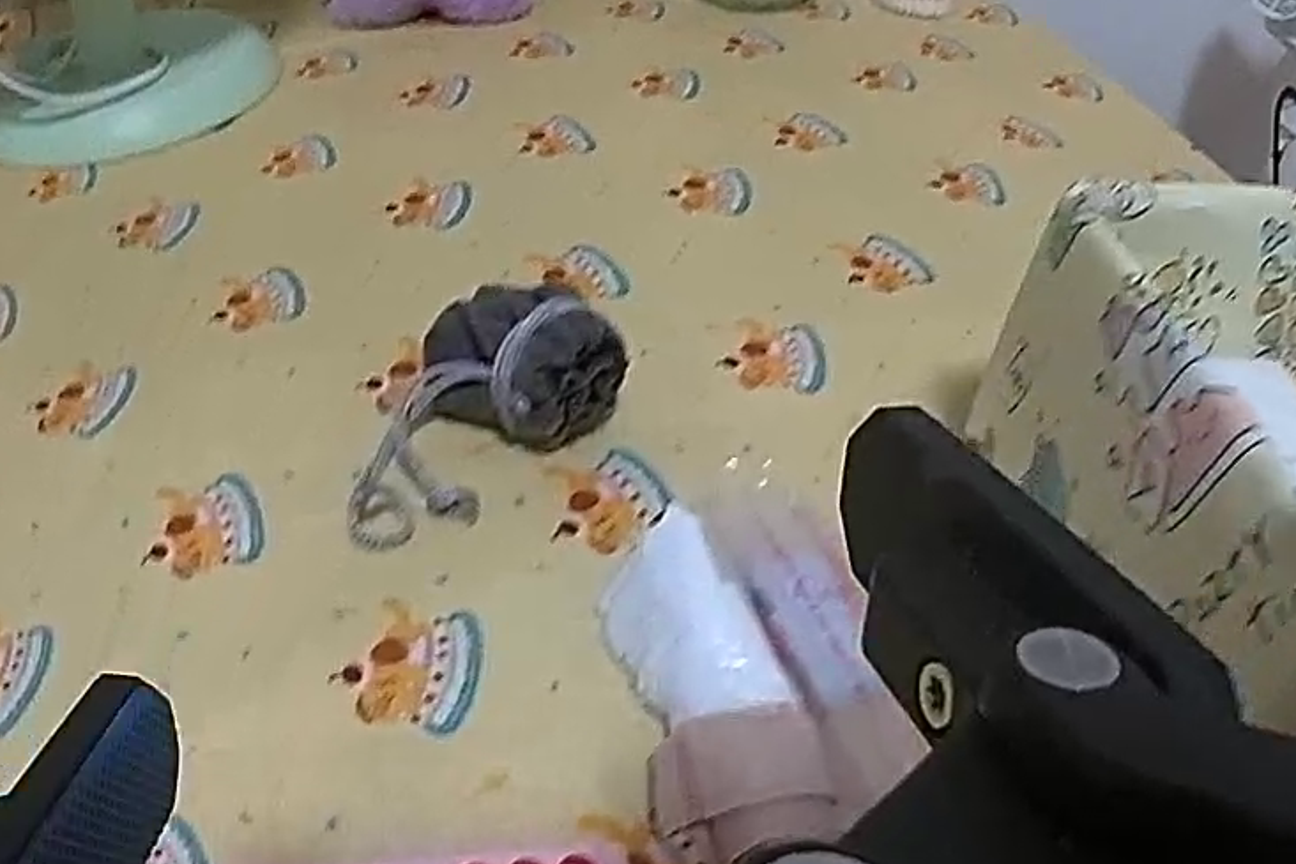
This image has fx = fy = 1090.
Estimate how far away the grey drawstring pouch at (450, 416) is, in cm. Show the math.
Physical size: about 8.6 cm
Edge pixels: (355, 483), (601, 313)
Size in the image = sqrt((601 - 355)^2 + (483 - 313)^2) = 299 px
Distance from the camera = focal length * physical size / size in the image = 1090 * 8.6 / 299 = 31.4 cm
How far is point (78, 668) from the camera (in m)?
0.257
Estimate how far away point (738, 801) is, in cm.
21.2
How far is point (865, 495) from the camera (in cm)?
10.5
